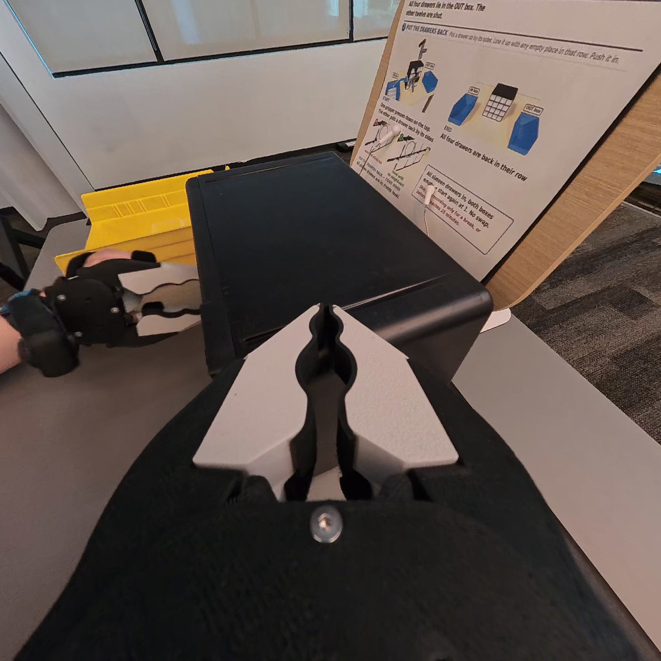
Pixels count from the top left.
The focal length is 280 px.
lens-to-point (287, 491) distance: 27 centimeters
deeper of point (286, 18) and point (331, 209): point (286, 18)
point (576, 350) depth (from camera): 122 centimeters
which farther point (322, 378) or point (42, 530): point (42, 530)
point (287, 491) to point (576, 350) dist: 147 centimeters
